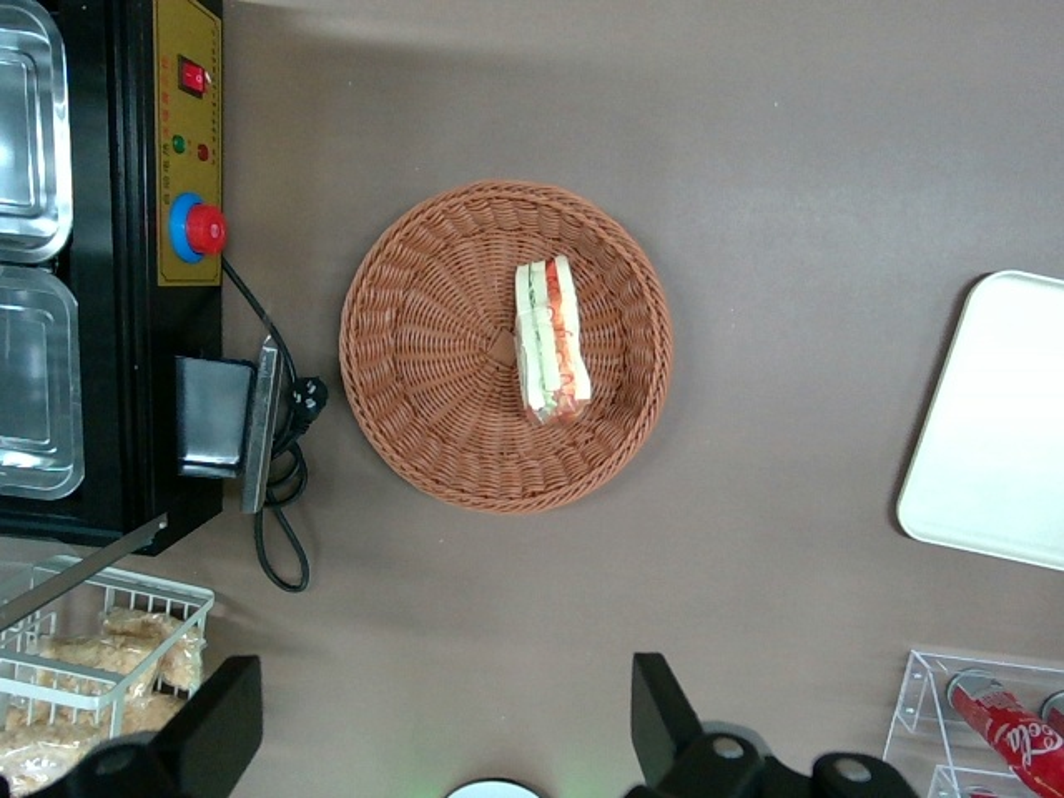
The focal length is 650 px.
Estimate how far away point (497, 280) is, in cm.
59.5
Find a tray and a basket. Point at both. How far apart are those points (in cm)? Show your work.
Tray: at (998, 433), depth ~ 60.9 cm
Basket: at (418, 401), depth ~ 62.0 cm
Offset in the image plane ~ 55.4 cm
Depth offset = 62.0 - 60.9 = 1.1 cm
Distance = sqrt(offset in the image plane**2 + depth offset**2) = sqrt(55.4**2 + 1.1**2) = 55.4 cm
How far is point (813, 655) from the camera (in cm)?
66.4
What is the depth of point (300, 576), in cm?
67.6
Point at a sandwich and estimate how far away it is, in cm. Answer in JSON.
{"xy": [552, 338], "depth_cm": 52.3}
